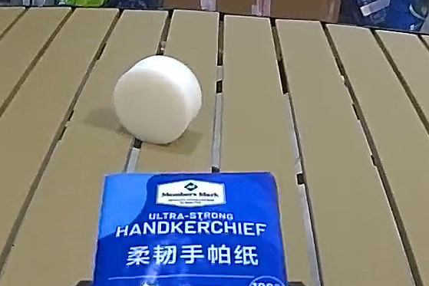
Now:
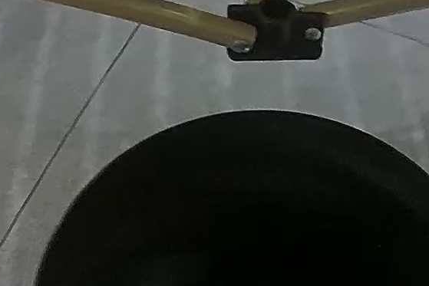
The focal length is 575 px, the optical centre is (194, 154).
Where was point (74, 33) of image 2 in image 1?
out of view
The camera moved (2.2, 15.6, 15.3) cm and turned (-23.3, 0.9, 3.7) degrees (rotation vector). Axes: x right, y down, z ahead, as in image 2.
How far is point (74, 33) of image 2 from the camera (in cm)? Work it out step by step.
Same point in image 1: out of view, so can't triangulate
Estimated depth ≈ 71.7 cm
